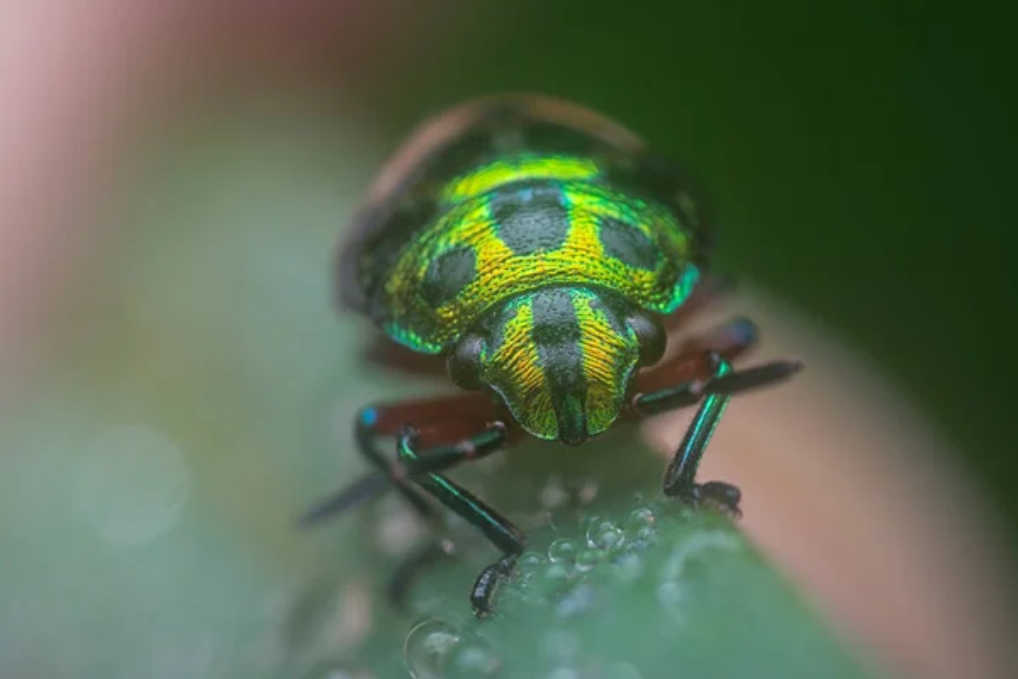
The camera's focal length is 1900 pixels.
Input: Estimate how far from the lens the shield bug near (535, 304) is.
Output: 36 millimeters
